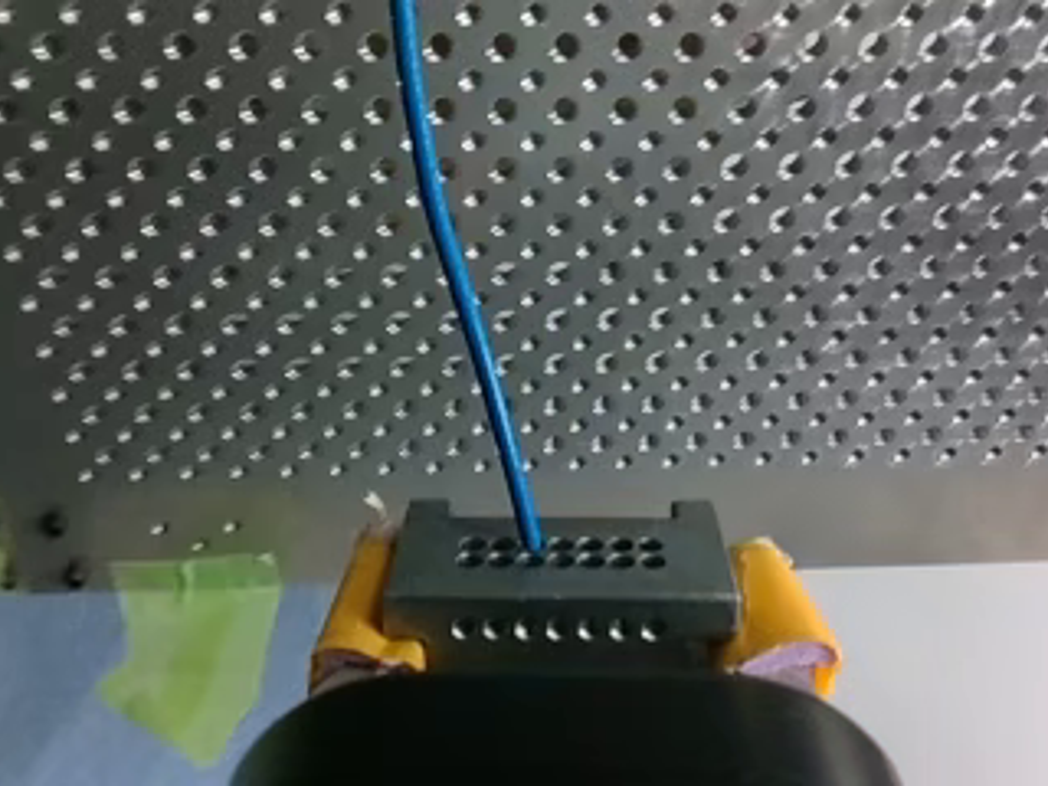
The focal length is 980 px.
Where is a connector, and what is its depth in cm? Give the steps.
Position in the image: (561, 574)
Endpoints: (384, 586), (731, 586)
Apparent size = 731 - 384 = 347 px
True size ≈ 4.1 cm
Depth = focal length * true size / apparent size = 980 * 4.1 / 347 = 11.6 cm
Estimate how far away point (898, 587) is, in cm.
71.2
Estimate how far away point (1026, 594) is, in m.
0.761
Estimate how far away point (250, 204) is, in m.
0.341
